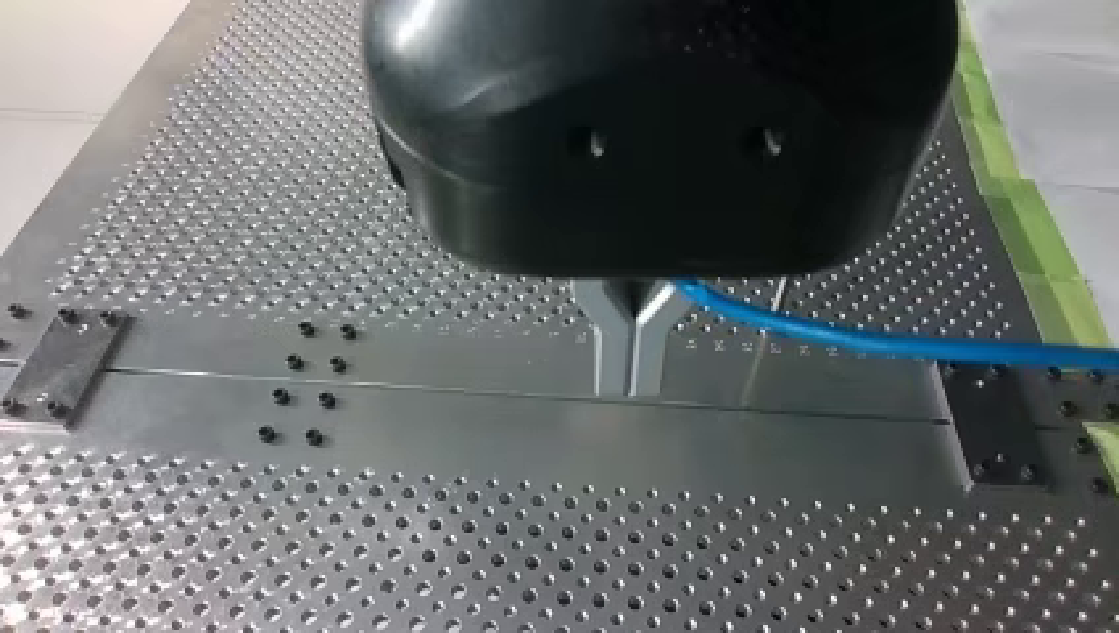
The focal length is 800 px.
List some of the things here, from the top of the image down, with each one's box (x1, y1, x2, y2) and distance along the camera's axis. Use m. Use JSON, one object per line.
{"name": "green tape", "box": [953, 5, 1108, 346], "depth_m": 0.607}
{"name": "black metal bracket", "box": [937, 364, 1050, 488], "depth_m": 0.521}

